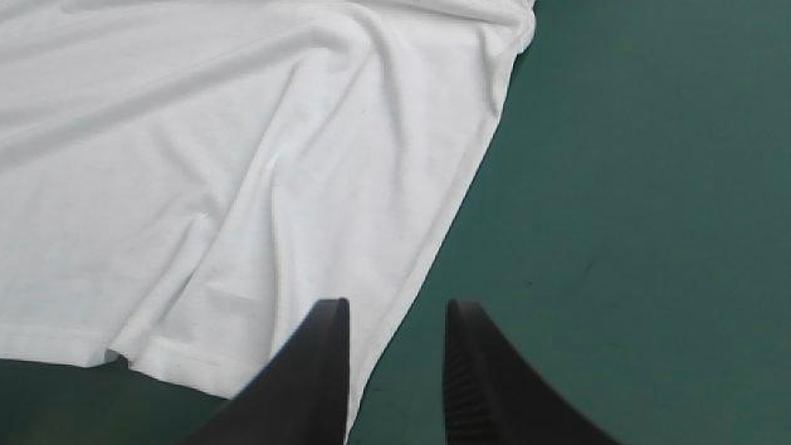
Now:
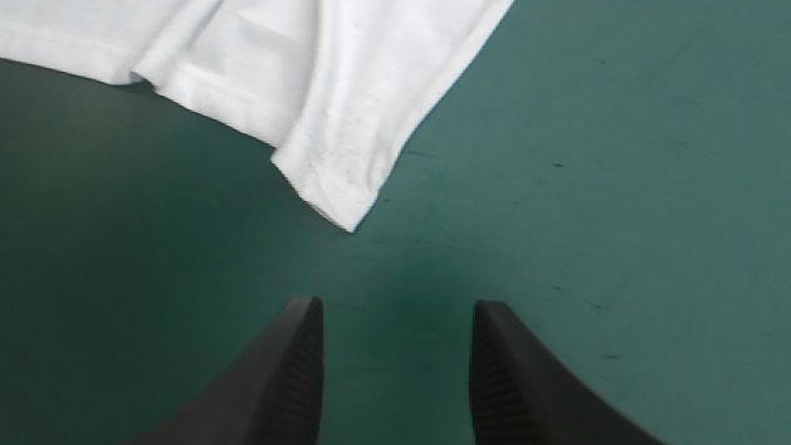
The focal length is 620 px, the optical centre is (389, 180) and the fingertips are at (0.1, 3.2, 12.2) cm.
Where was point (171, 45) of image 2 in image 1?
[145, 321]
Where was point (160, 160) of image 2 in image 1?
[133, 434]
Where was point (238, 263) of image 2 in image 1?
out of view
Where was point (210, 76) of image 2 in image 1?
[180, 345]
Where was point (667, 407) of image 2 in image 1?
out of view
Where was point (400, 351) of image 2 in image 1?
out of view
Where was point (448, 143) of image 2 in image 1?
[407, 376]
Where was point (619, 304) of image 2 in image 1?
out of view
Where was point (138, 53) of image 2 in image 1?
[113, 334]
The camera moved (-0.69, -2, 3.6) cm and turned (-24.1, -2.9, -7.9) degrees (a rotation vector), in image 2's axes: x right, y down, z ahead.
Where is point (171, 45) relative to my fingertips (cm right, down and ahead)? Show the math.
Same point in image 1: (145, 321)
Lens distortion: small, but the parallax is too slight for a reliable depth
Depth by eye ≈ 31.5 cm
Right of the camera = (x - centre x) · depth / focal length = (171 - 389) · 31.5 / 620 = -11.1 cm
Down from the camera = (y - centre y) · depth / focal length = (45 - 180) · 31.5 / 620 = -6.9 cm
From the fingertips = (right, down, depth) - fingertips = (-11.1, -6.9, 31.5) - (0.1, 3.2, 12.2) = (-11.2, -10.1, 19.3) cm
If I closed now, would that point be between the fingertips? no
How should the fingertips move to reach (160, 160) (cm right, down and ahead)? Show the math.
Same point in image 1: (133, 434)
Lens distortion: small, but the parallax is too slight for a reliable depth
Depth by eye ≈ 31.4 cm
Right of the camera = (x - centre x) · depth / focal length = (160 - 389) · 31.4 / 620 = -11.6 cm
Down from the camera = (y - centre y) · depth / focal length = (160 - 180) · 31.4 / 620 = -1.0 cm
From the fingertips = (right, down, depth) - fingertips = (-11.6, -1.0, 31.4) - (0.1, 3.2, 12.2) = (-11.7, -4.2, 19.2) cm
If I closed now, would that point be between the fingertips? no
